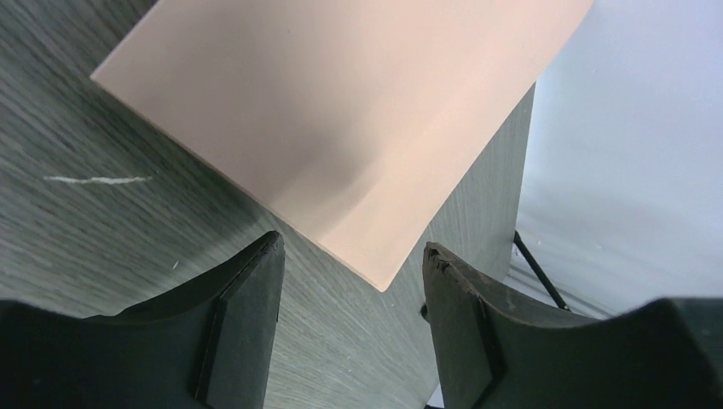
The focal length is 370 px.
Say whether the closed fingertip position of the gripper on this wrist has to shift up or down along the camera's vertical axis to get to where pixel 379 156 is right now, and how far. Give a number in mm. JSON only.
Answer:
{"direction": "up", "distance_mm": 43}

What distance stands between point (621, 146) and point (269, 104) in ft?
1.39

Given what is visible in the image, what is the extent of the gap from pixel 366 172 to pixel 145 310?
0.398 ft

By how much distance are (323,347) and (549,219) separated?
460mm

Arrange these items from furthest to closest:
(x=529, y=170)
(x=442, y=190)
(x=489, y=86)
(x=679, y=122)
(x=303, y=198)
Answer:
(x=529, y=170) → (x=679, y=122) → (x=442, y=190) → (x=489, y=86) → (x=303, y=198)

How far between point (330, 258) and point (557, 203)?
0.44 meters

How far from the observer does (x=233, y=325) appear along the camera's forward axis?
8.6 cm

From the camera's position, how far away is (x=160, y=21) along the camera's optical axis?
0.270 ft

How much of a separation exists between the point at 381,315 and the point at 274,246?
199 millimetres

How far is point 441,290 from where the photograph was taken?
11.2cm

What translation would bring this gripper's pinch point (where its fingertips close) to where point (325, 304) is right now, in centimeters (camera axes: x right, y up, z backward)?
(-2.0, -4.4, -8.2)

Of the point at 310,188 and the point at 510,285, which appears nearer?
the point at 310,188

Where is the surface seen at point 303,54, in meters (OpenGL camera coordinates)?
(-0.019, 0.049, -0.119)

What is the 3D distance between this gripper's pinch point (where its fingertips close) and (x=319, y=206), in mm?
27

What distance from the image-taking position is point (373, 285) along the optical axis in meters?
0.27

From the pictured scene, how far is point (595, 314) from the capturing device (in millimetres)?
690

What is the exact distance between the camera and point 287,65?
0.12m

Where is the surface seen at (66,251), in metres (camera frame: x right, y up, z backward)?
(-0.084, -0.013, -0.104)

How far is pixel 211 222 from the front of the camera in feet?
0.46

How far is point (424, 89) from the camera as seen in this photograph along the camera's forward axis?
0.19 meters

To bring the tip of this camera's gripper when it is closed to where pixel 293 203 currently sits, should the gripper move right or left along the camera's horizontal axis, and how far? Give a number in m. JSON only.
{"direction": "left", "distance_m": 0.024}

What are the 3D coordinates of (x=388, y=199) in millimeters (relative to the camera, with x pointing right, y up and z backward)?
(16, 3, -215)

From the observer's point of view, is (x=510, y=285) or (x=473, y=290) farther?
(x=510, y=285)

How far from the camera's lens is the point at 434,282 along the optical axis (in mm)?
121

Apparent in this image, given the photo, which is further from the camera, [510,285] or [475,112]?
[510,285]

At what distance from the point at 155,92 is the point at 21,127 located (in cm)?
3.2

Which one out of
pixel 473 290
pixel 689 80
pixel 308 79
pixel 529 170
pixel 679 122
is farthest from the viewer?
pixel 529 170
